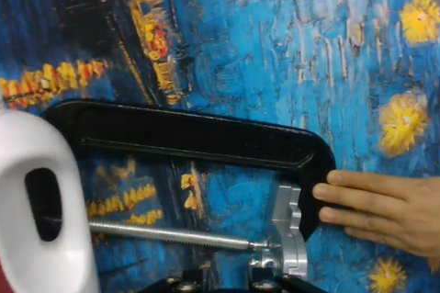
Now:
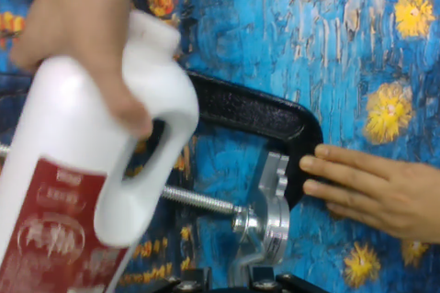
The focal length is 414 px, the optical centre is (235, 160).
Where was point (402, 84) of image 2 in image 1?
[416, 93]
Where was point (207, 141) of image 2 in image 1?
[217, 177]
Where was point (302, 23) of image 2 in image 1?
[303, 45]
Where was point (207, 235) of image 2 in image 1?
[226, 269]
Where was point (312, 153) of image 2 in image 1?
[325, 181]
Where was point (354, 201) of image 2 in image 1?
[373, 225]
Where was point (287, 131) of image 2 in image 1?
[296, 160]
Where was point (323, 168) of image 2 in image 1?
[338, 195]
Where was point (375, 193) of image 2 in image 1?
[396, 214]
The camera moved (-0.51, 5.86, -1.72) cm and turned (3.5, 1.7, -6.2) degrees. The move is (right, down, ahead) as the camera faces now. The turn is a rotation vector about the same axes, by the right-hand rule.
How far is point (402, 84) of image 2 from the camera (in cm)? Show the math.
Match in image 1: (416, 93)
Lens distortion: small
Corrected for the turn = (416, 93) rotated by (-3.5, -1.7, 6.2) degrees = (405, 138)
Shift in y = 138 − 84 = 54 px
Pixels from centre = 138 − 160 = -22 px
Depth = (focal length × move down − pixels from centre × move ahead) ÷ shift = (414 × 5.86 − (-22) × (-1.72)) ÷ 54 = (2426.04 − 37.84) ÷ 54 = 2388.2 ÷ 54 = 44.2 cm
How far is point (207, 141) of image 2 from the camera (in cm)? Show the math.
Match in image 1: (217, 177)
Lens distortion: small
Corrected for the turn = (217, 177) rotated by (-3.5, -1.7, 6.2) degrees = (201, 200)
Shift in y = 200 − 141 = 59 px
Pixels from centre = 200 − 160 = 40 px
Depth = (focal length × move down − pixels from centre × move ahead) ÷ shift = (414 × 5.86 − 40 × (-1.72)) ÷ 59 = (2426.04 − (-68.8)) ÷ 59 = 2494.84 ÷ 59 = 42.3 cm
